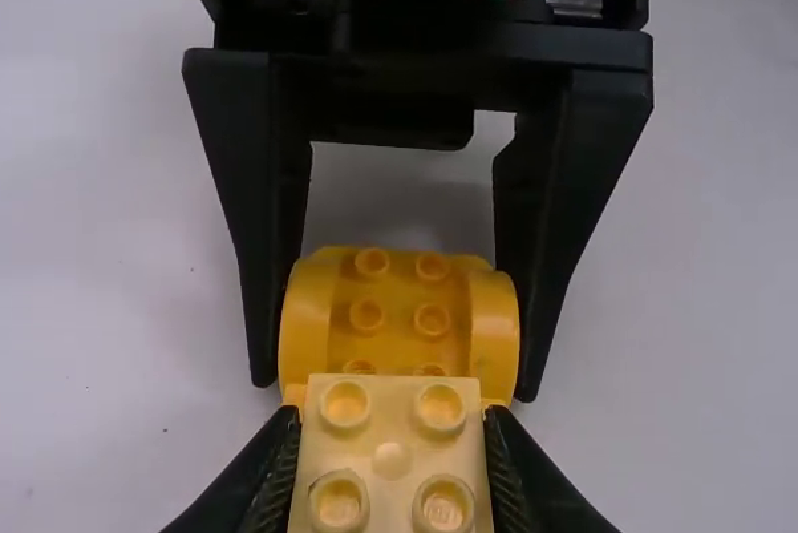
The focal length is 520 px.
Along the gripper's own axes, the slim yellow block at pixel (x=392, y=476) is offset from the fingertips by 0.1cm right, 0.3cm down and 0.6cm back.
